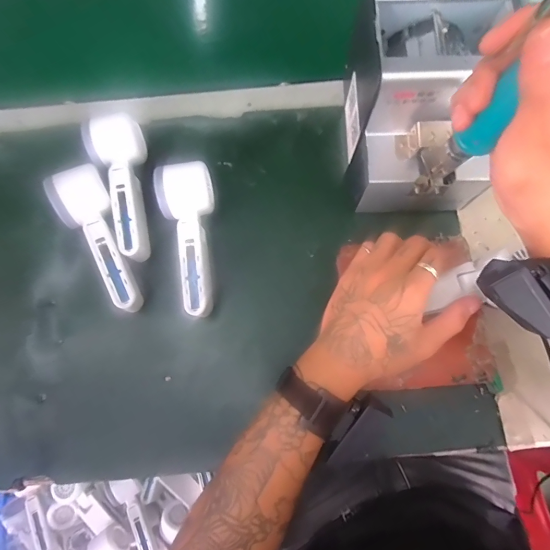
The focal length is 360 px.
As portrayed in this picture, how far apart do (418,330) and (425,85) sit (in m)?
0.204

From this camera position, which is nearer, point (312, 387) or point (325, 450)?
point (312, 387)

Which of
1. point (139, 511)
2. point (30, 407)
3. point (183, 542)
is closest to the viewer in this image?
point (183, 542)

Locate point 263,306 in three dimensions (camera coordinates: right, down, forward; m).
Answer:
(-0.013, 0.035, 0.409)

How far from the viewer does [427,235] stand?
0.413 m

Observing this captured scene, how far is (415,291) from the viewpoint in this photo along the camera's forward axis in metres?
0.291

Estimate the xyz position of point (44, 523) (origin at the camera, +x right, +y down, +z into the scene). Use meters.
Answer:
(-0.408, 0.440, 0.642)

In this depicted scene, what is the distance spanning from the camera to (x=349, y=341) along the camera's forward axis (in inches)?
12.15

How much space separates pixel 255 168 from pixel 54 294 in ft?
0.887

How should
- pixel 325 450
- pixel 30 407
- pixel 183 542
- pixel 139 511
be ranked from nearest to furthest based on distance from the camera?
pixel 183 542 < pixel 325 450 < pixel 30 407 < pixel 139 511

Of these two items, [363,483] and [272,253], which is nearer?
[272,253]

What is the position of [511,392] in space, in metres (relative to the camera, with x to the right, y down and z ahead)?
(0.241, 0.120, 0.371)

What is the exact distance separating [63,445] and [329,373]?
28.3 centimetres

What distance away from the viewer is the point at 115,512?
25.09 inches

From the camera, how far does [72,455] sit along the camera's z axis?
367 millimetres

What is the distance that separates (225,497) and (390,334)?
0.610 feet

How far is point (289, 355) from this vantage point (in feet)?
1.299

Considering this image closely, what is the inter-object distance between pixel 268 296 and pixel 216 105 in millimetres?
249

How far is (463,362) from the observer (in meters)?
0.340

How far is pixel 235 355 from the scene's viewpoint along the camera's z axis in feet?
1.319

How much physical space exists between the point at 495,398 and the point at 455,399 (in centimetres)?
3.9

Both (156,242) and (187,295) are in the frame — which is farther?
(156,242)

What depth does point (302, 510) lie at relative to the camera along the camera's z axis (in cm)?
45.8
